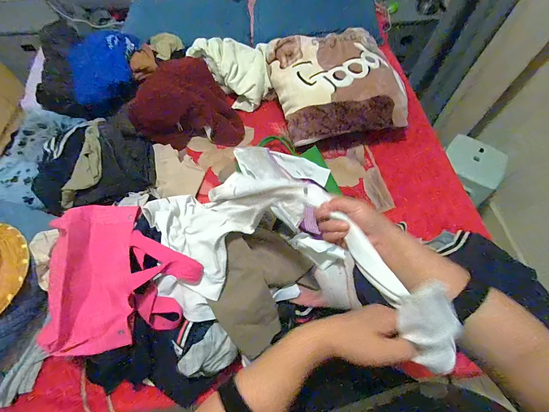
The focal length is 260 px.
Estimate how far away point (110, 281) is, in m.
0.604
